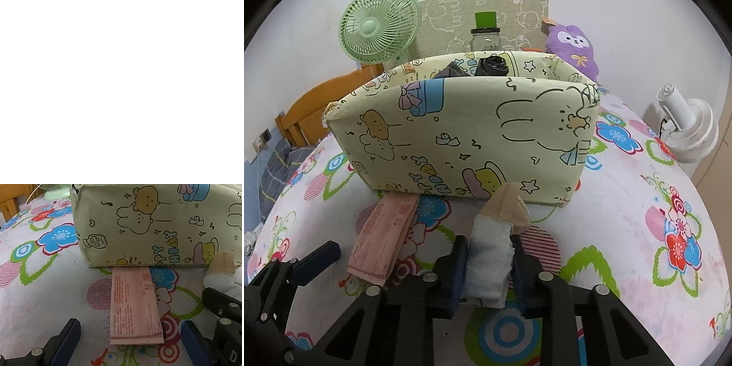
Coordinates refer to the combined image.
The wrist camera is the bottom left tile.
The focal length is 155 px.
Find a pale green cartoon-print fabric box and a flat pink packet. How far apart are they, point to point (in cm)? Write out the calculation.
Pale green cartoon-print fabric box: pixel (154, 217), depth ≈ 12.0 cm
Flat pink packet: pixel (133, 305), depth ≈ 12.5 cm
Gap across the image ≈ 7.4 cm
Depth gap = 12.5 − 12.0 = 0.5 cm
Straight-line distance = √(gap across the image² + depth gap²) = √(7.4² + 0.5²) = 7.4 cm
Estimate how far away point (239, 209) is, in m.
0.109
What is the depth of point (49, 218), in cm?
28.2
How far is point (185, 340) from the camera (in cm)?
9.6
